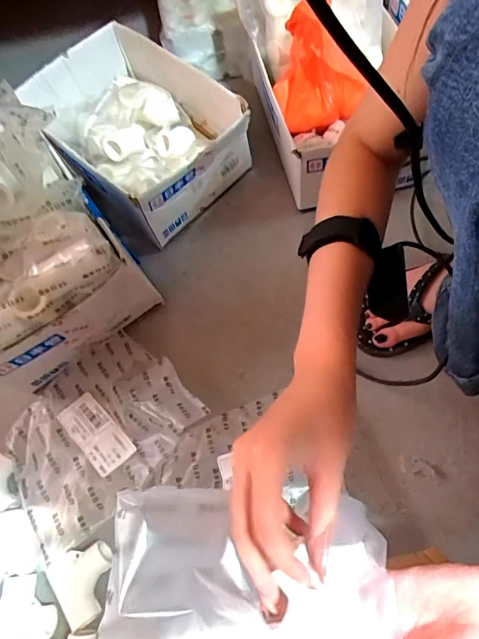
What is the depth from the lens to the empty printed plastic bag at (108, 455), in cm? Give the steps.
Opposite edges: (23, 503), (175, 370)
Actual size parallel to the image plane ≈ 22.4 cm
Size in pixels = √((175 − 23)² + (503 − 370)²) = 202 px
Focal length ≈ 430 px
Distance from the camera = focal length × actual size / size in pixels = 430 × 22.4 / 202 = 47.7 cm
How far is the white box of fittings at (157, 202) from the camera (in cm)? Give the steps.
Opposite edges: (83, 39), (209, 206)
Actual size parallel to the image plane ≈ 30.7 cm
Size in pixels = √((209 − 83)² + (206 − 39)²) = 209 px
Distance from the camera = focal length × actual size / size in pixels = 430 × 30.7 / 209 = 63.2 cm
